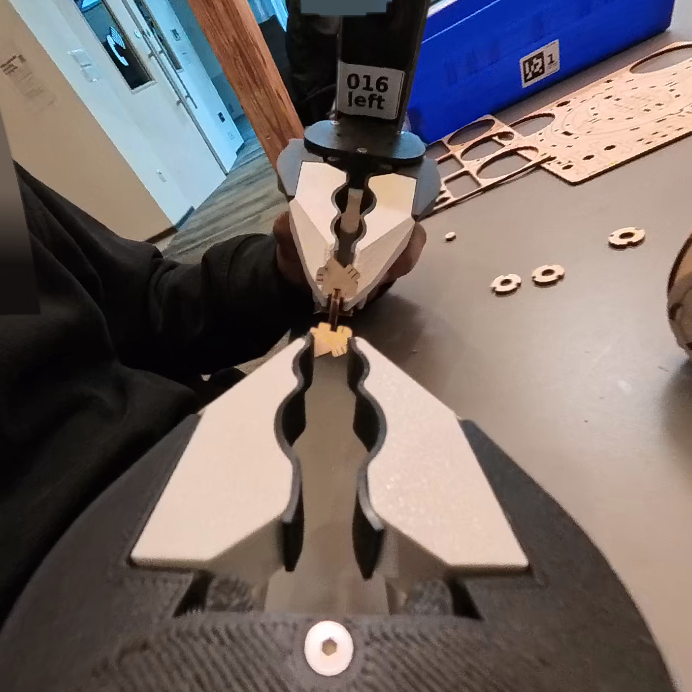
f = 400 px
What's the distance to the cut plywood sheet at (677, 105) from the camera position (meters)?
0.338 m or so.
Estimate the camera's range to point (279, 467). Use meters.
0.078 m, roughly.
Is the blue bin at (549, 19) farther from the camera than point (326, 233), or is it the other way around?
I think the blue bin at (549, 19).
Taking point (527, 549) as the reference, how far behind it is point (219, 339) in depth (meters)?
It's 0.292 m deeper.
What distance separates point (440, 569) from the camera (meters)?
Its depth is about 0.062 m.
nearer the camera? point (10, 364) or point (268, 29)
Point (10, 364) is closer to the camera.
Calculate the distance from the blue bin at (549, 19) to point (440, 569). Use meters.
Looks like 0.570 m.
